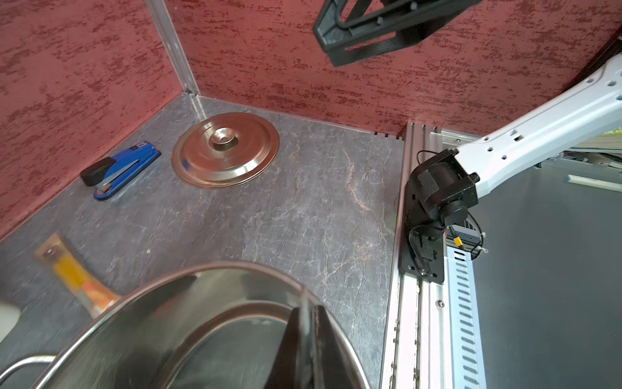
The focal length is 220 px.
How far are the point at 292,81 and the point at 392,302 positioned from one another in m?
0.585

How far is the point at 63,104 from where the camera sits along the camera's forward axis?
0.477 m

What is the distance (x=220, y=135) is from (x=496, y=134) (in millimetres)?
539

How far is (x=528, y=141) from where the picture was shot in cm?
26.1

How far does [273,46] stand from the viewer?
0.589 m

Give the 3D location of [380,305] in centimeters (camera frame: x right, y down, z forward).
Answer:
(11.3, 16.8, 34.7)

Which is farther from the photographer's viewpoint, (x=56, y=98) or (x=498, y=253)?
(x=56, y=98)

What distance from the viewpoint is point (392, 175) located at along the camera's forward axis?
0.504 m

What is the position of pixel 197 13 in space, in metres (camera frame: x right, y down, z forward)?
(-0.302, -0.456, 0.592)

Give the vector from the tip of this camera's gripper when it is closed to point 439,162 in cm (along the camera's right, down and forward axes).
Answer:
(19.0, -9.2, 22.2)

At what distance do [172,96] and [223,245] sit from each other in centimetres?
58.6

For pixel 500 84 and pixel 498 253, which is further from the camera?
pixel 500 84

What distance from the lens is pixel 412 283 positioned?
36.4 centimetres

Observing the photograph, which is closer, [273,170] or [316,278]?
[316,278]

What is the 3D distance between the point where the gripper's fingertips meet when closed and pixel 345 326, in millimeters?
278

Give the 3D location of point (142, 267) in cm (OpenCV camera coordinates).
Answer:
(-29.3, 12.2, 38.3)

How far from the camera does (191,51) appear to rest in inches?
26.71

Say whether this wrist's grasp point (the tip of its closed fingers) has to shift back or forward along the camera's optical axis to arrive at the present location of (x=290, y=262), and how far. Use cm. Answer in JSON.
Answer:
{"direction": "forward", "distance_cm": 29.2}

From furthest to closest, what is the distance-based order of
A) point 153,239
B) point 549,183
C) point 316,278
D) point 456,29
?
point 549,183 > point 456,29 > point 153,239 > point 316,278

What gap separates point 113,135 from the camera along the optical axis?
0.584m

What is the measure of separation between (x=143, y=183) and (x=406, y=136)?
2.134 feet

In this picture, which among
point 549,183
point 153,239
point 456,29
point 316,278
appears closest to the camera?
point 316,278

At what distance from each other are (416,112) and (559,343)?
49.8 centimetres

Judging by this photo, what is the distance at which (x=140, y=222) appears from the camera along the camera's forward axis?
0.433 meters

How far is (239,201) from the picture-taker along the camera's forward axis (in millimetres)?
464

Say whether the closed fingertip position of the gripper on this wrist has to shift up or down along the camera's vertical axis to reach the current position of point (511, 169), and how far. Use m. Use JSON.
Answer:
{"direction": "up", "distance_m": 0.078}

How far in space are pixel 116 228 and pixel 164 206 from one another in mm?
90
